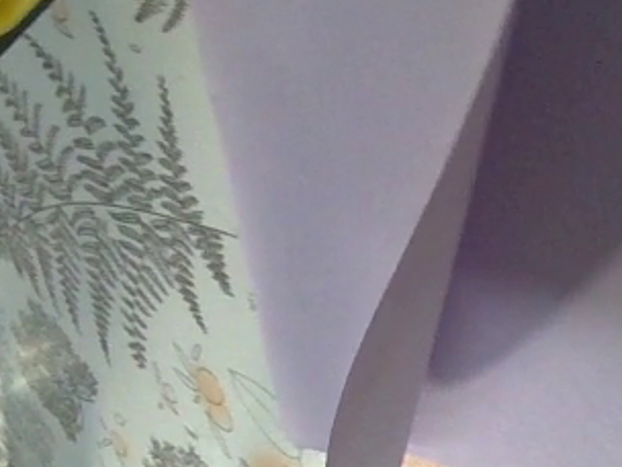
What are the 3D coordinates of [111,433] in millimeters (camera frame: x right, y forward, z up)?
(-67, 267, -66)

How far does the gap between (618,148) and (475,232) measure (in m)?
0.027

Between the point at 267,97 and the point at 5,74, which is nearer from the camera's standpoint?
the point at 267,97

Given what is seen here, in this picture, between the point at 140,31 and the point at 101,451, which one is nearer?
the point at 140,31

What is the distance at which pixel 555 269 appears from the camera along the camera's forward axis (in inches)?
4.34

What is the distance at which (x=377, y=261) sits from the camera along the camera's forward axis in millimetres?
138

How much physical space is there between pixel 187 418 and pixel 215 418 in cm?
1.6

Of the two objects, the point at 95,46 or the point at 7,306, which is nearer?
the point at 95,46

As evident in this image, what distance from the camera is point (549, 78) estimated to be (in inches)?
3.97

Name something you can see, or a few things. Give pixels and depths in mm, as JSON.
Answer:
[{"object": "paper", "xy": [352, 39], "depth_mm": 124}]

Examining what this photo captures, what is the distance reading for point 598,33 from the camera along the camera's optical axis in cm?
9.4

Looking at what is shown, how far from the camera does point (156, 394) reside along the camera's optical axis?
228 millimetres

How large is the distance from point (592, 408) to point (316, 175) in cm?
6.0

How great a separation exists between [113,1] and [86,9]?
13 mm

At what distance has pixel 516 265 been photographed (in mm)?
115

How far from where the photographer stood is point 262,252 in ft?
0.535

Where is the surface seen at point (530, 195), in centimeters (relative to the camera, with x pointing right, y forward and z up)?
(3.0, 10.9, 0.5)

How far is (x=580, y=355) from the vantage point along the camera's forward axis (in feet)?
0.368
